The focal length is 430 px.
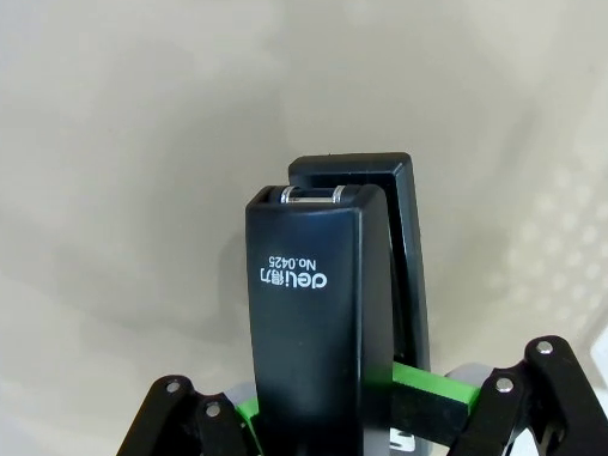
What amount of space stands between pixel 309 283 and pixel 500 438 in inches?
2.12

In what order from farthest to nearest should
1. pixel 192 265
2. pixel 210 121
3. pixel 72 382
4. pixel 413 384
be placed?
pixel 72 382
pixel 192 265
pixel 210 121
pixel 413 384

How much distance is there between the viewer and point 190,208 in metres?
0.144

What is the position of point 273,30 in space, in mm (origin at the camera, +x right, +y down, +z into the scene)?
(-9, -58, 119)

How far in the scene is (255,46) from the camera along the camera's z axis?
12.1 centimetres

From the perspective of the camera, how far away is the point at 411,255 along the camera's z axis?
0.113 metres

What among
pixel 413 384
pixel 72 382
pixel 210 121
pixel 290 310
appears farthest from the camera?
pixel 72 382

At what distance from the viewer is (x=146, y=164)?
13.7cm

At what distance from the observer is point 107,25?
11.6cm

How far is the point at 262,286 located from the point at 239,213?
0.194ft

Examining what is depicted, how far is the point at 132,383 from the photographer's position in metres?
0.180

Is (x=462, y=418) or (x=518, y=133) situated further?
(x=518, y=133)

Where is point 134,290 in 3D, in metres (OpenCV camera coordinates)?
(-0.065, 0.024, 0.158)

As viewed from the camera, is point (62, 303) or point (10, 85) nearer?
point (10, 85)

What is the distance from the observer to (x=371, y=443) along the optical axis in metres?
0.095

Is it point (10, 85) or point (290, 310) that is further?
point (10, 85)

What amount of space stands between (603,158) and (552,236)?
0.037m

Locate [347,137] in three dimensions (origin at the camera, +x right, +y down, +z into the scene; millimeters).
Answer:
(14, -29, 134)

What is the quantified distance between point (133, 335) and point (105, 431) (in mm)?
78

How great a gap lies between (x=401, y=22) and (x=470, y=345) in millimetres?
133

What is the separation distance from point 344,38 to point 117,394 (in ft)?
0.591

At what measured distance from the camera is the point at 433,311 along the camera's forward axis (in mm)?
165

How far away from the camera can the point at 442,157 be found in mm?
138
